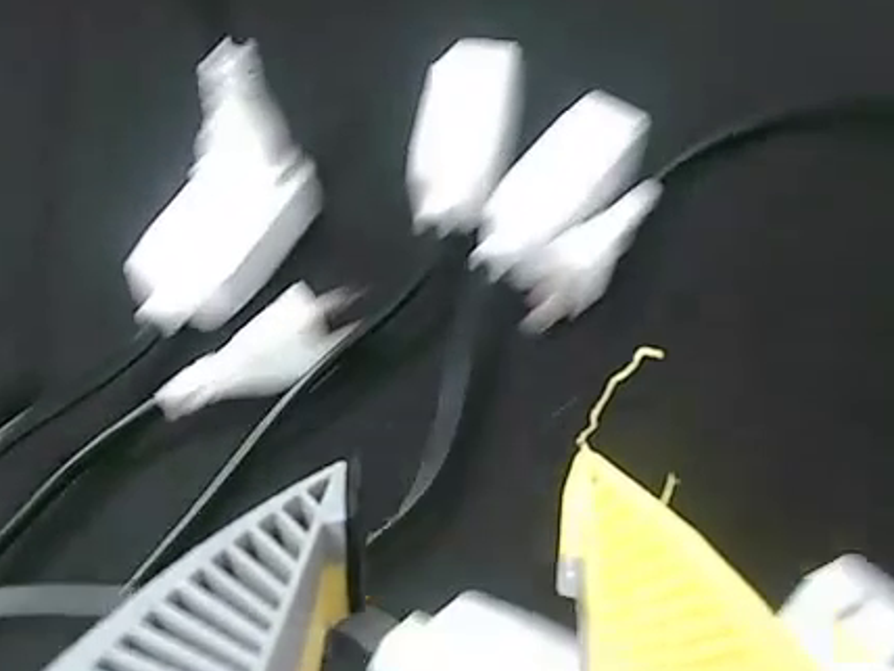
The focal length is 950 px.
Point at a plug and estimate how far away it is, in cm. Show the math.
Pixel: (466, 120)
Opposite edges: (444, 234), (483, 41)
Apparent size = sqrt((483 - 444)^2 + (234 - 41)^2) = 197 px
Actual size: about 5.9 cm
Depth = focal length * actual size / apparent size = 950 * 5.9 / 197 = 28.5 cm
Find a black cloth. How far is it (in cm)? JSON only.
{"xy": [872, 306], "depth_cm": 26.0}
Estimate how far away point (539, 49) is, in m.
0.327
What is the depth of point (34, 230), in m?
0.284
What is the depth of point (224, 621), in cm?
9.3
